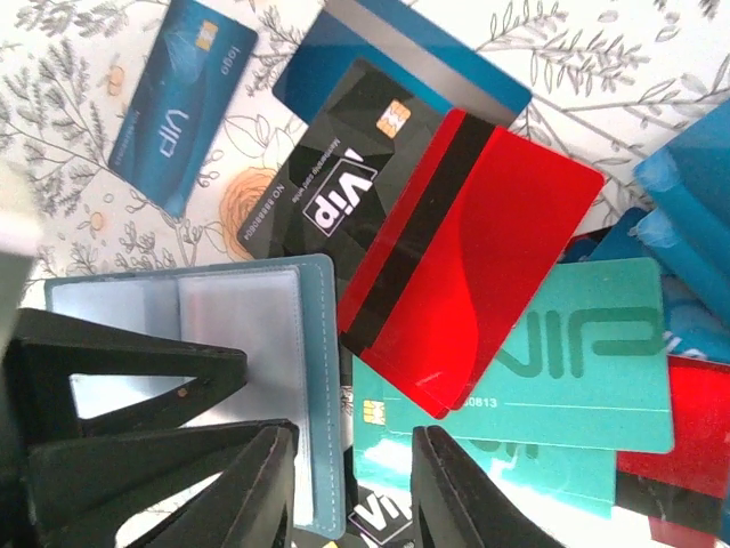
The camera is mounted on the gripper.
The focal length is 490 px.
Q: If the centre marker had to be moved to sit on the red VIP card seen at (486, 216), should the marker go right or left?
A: right
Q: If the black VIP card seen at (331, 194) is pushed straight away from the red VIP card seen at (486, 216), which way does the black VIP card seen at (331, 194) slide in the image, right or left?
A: left
